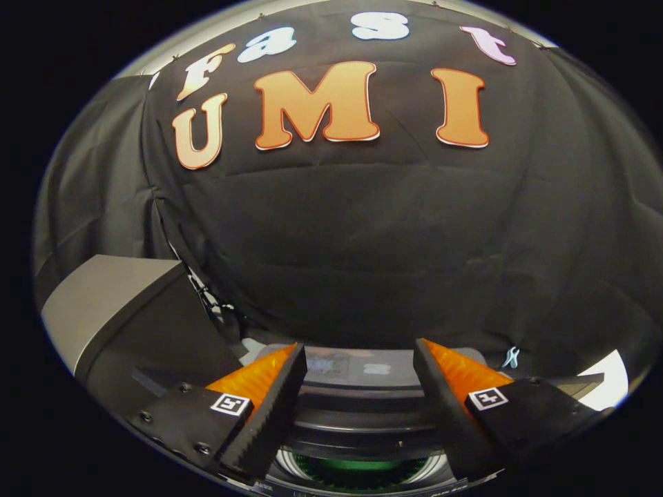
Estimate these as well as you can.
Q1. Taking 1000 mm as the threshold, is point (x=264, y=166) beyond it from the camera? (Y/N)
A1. N.

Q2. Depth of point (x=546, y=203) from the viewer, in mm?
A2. Approximately 479 mm.

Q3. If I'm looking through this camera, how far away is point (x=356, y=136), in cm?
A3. Approximately 55.9 cm.

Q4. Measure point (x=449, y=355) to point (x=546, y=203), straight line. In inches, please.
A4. Approximately 30.6 in.

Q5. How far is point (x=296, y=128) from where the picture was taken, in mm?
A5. Approximately 582 mm.

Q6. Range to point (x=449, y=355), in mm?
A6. Approximately 107 mm.

